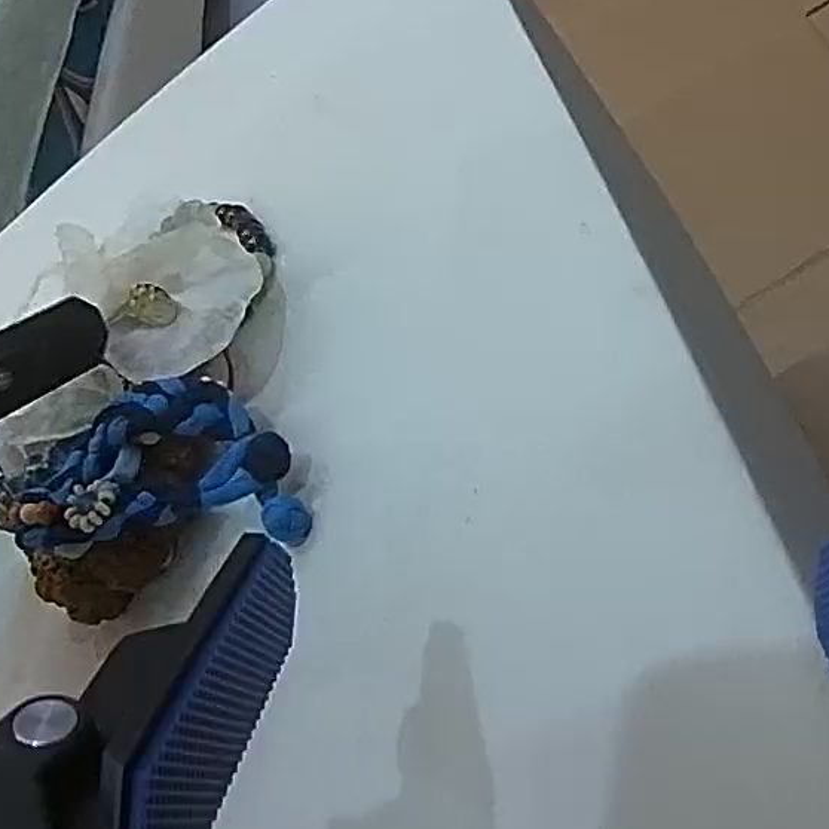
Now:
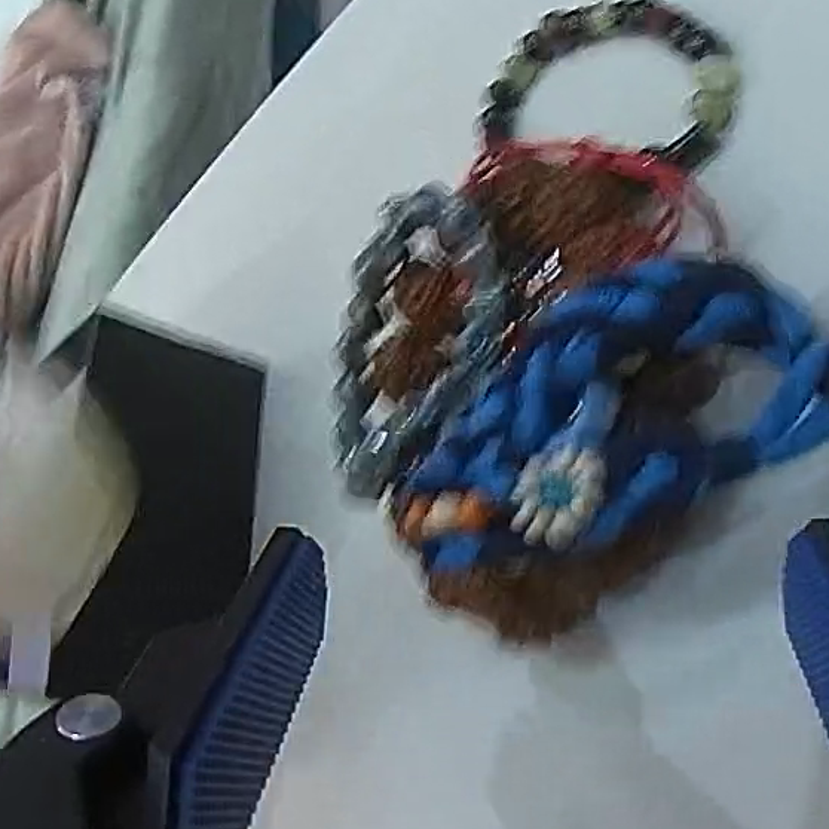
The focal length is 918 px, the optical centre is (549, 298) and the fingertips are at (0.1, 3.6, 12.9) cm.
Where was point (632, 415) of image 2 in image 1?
[148, 470]
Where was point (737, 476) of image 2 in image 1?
[193, 511]
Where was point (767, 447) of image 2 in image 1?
[206, 496]
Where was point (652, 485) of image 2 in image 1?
[138, 508]
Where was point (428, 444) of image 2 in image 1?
[36, 473]
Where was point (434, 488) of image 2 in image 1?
[28, 496]
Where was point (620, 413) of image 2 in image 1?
[140, 468]
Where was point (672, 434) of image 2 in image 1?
[157, 477]
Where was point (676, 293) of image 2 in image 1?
[178, 399]
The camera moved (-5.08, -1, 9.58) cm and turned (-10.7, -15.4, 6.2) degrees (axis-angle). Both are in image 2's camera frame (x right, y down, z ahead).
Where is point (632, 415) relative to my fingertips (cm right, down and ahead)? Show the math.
Match in image 1: (148, 470)
Lens distortion: too large to triangulate
Estimated depth: about 13.7 cm
Right of the camera = (x - centre x) * depth / focal length = (632 - 549) * 13.7 / 918 = 1.2 cm
Down from the camera = (y - centre y) * depth / focal length = (415 - 298) * 13.7 / 918 = 1.7 cm
Offset = (right, down, depth) - fingertips = (1.2, 1.7, 13.7) - (0.1, 3.6, 12.9) = (1.1, -1.9, 0.8) cm
Would closing now pinch that exact spot? maybe
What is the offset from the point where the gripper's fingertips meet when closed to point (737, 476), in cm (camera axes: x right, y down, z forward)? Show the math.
Match in image 1: (193, 511)
Lens distortion: too large to triangulate
Estimated depth: about 12.7 cm
Right of the camera = (x - centre x) * depth / focal length = (737 - 549) * 12.7 / 918 = 2.6 cm
Down from the camera = (y - centre y) * depth / focal length = (476 - 298) * 12.7 / 918 = 2.5 cm
Offset = (right, down, depth) - fingertips = (2.6, 2.5, 12.7) - (0.1, 3.6, 12.9) = (2.5, -1.1, -0.2) cm
Would closing now pinch that exact spot? maybe
